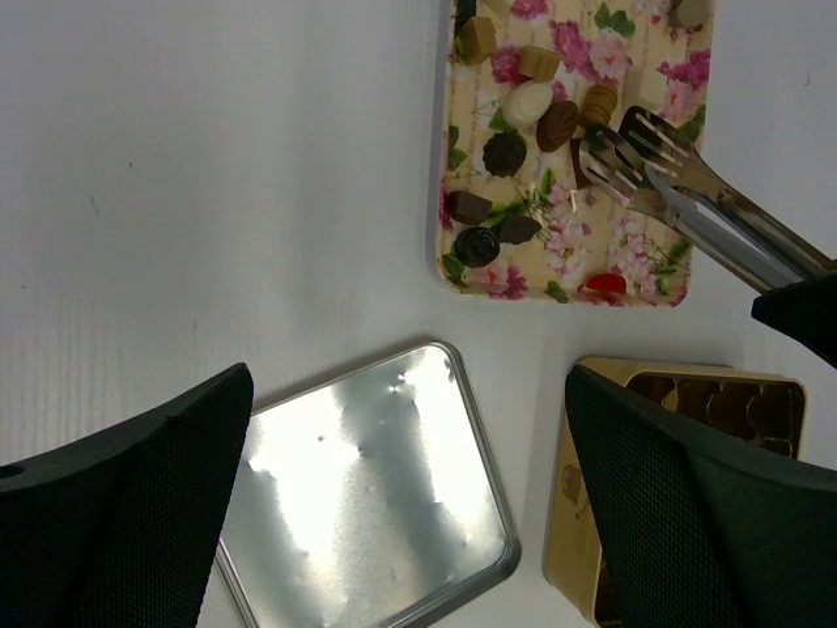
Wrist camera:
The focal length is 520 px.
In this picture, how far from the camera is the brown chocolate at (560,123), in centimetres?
34.7

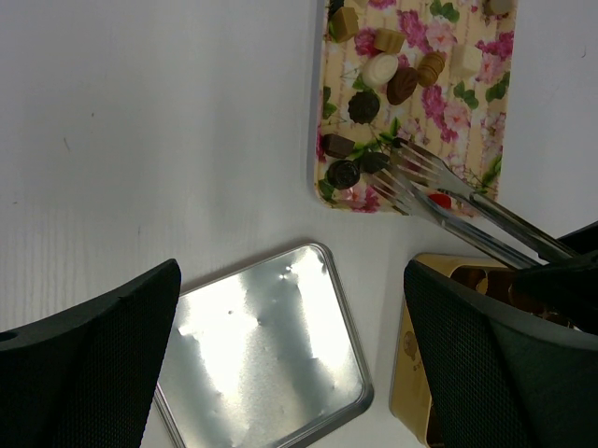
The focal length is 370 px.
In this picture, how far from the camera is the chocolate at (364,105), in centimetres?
33.6

